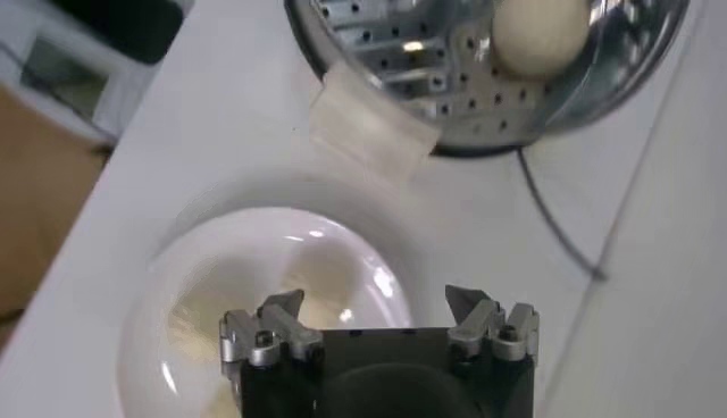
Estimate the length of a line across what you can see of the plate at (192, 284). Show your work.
Real span ≈ 29.3 cm
Edges: (119, 373), (367, 242)
Span in the image = sqrt((367 - 119)^2 + (373 - 242)^2) = 280 px
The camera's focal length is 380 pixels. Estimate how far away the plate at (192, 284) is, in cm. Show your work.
Depth = focal length * real span / span in the image = 380 * 29.3 / 280 = 39.8 cm
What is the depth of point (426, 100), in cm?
30.7
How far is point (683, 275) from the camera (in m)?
0.520
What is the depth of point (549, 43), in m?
0.280
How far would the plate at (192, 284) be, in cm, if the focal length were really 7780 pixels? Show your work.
Depth = focal length * real span / span in the image = 7780 * 29.3 / 280 = 814.1 cm
